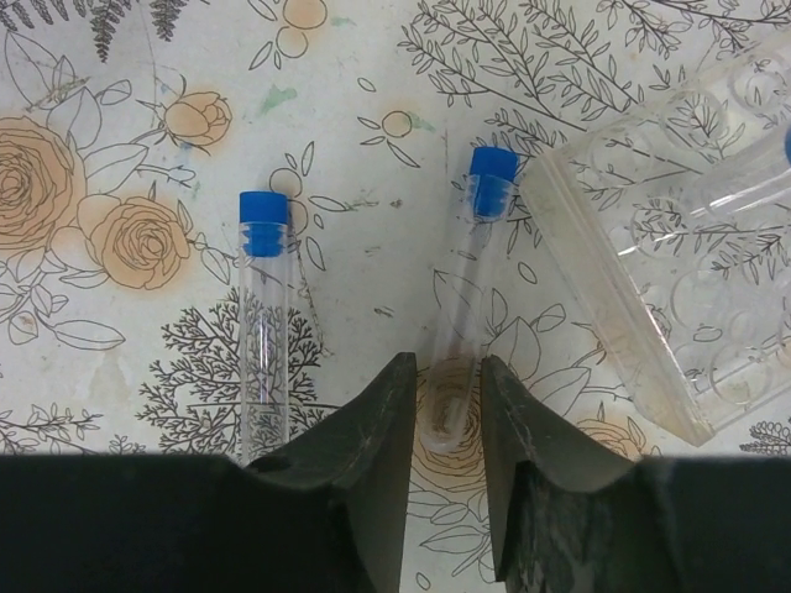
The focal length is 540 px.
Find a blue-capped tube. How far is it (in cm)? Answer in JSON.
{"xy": [462, 332], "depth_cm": 15.4}
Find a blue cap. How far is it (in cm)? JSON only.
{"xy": [494, 161], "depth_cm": 14.6}
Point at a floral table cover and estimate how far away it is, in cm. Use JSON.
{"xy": [116, 110], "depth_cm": 15.4}
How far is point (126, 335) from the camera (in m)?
0.15
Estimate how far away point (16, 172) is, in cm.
15.3
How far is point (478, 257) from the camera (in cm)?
15.5
